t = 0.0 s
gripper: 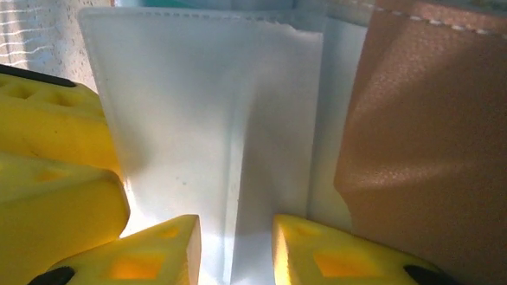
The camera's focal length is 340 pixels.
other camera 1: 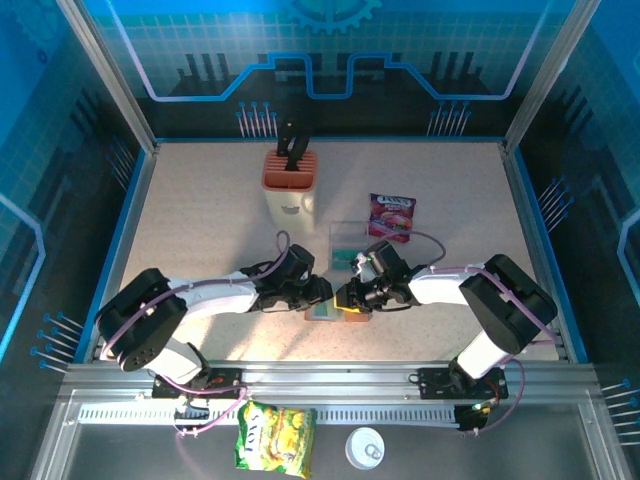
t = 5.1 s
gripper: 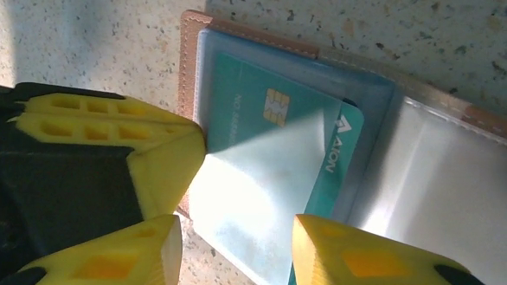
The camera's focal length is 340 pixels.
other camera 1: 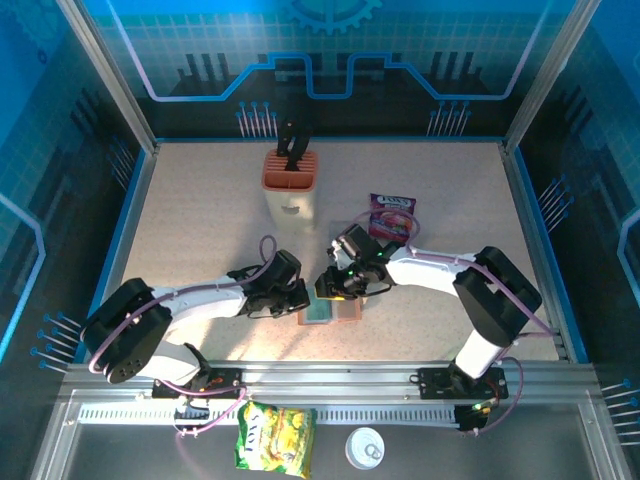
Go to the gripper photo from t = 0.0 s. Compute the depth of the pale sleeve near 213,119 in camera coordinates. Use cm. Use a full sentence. The camera is separated from the pale sleeve near 213,119 by 8.2 cm.
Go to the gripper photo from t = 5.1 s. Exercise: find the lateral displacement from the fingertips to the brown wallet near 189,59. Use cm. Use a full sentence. The left/right gap between the gripper fingers and the brown wallet near 189,59 measures 2.0 cm left.
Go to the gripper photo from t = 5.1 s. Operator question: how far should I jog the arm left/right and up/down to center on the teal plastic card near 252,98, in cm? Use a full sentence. The sideways and vertical offset from the gripper's axis to the teal plastic card near 252,98 is 0.6 cm right and 2.3 cm up.
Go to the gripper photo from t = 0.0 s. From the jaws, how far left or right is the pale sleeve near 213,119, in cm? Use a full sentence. The left-right offset of the pale sleeve near 213,119 with respect to the end effector is 0.6 cm left.
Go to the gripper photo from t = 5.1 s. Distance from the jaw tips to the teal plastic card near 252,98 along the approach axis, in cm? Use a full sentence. The approach-axis offset between the TCP and the teal plastic card near 252,98 is 3.7 cm.
